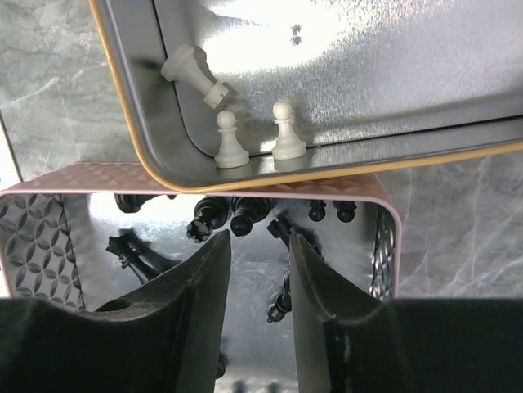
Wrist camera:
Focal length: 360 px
Are the jaws nearer the yellow-rimmed tin at 409,65 or the pink tray at 107,175?
=> the pink tray
